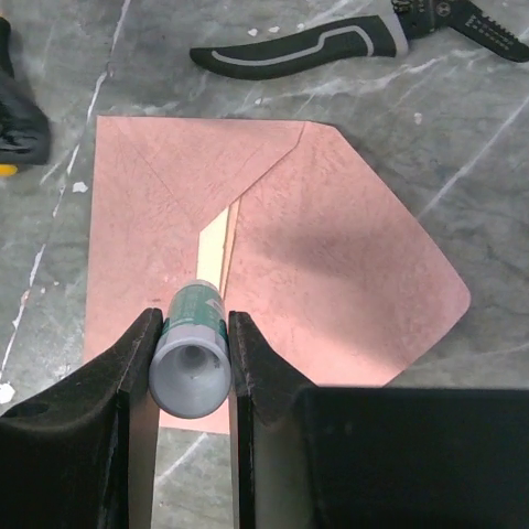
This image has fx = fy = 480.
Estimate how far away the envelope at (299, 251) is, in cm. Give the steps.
Physical span ≈ 18.3 cm
Endpoints: (90, 240), (446, 260)
Span in the image = √((446 - 90)² + (260 - 240)²) = 357 px
Distance from the camera = focal length × physical span / span in the image = 480 × 18.3 / 357 = 24.6 cm
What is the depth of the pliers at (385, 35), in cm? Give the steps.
Physical span ≈ 14.9 cm
Endpoints: (191, 49), (504, 28)
Span in the image = √((504 - 191)² + (49 - 28)²) = 314 px
Distance from the camera = focal length × physical span / span in the image = 480 × 14.9 / 314 = 22.8 cm
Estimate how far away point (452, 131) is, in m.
0.23
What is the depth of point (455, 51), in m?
0.23
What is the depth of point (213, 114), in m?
0.25
